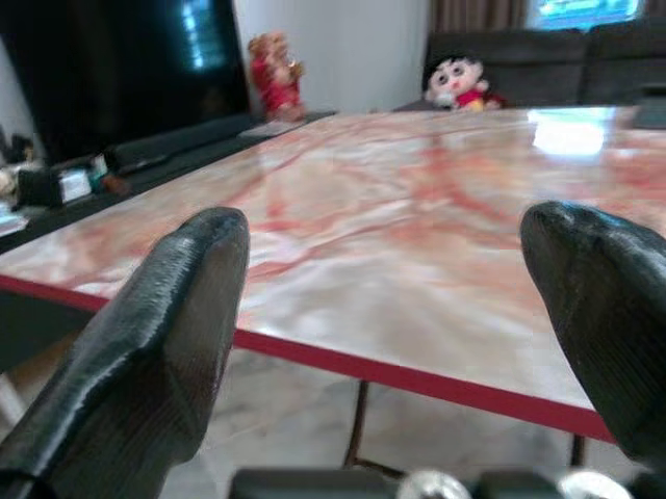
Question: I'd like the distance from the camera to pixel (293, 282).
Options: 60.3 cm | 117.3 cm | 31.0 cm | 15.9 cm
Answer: 31.0 cm

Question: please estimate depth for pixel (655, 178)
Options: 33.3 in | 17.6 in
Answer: 17.6 in

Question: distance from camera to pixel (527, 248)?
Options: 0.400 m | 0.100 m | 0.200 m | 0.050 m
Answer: 0.100 m

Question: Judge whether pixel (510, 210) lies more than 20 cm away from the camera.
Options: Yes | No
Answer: Yes

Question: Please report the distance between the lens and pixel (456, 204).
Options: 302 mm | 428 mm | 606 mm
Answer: 428 mm

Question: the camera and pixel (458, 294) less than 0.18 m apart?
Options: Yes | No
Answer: No

